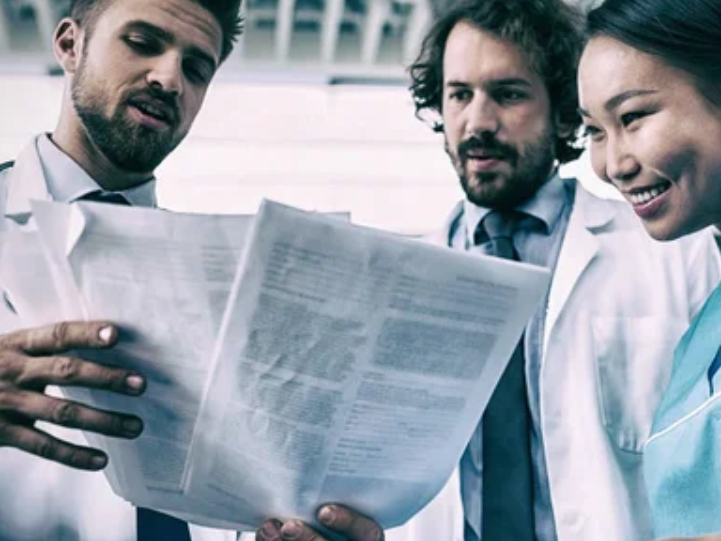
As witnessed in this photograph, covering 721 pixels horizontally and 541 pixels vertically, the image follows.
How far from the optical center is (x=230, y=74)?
12.3 feet

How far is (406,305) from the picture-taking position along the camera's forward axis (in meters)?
0.87

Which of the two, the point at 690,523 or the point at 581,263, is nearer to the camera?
the point at 690,523

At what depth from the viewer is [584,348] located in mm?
1636

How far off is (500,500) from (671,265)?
0.57m

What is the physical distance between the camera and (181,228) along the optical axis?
85cm

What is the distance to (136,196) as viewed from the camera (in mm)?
1486

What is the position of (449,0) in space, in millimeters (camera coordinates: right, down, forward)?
(216, -651, 2332)

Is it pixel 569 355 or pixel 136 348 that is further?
pixel 569 355

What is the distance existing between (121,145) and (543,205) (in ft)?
2.61

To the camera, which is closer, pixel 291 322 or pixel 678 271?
pixel 291 322

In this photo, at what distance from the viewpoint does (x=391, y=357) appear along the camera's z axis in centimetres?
89

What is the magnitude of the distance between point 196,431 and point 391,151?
3157 mm

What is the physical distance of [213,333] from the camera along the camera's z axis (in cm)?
88

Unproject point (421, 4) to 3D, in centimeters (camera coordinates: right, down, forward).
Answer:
(21, -93, 338)

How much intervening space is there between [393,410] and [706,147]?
46 cm

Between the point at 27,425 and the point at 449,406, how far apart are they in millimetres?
415

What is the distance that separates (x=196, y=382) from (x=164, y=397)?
1.6 inches

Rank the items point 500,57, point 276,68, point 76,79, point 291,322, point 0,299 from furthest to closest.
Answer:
point 276,68 → point 500,57 → point 76,79 → point 0,299 → point 291,322

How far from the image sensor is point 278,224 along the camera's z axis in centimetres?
82

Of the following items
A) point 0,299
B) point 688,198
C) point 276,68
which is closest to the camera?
point 688,198

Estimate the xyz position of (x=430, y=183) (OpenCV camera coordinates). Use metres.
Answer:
(0.30, -0.37, 4.06)

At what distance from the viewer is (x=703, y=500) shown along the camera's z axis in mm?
920
